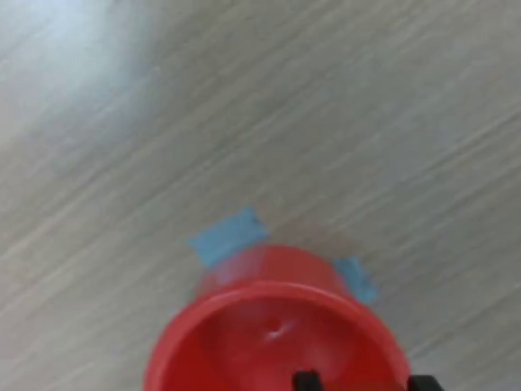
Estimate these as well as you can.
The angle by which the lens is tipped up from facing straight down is 11°.
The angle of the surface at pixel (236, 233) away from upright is 90°.
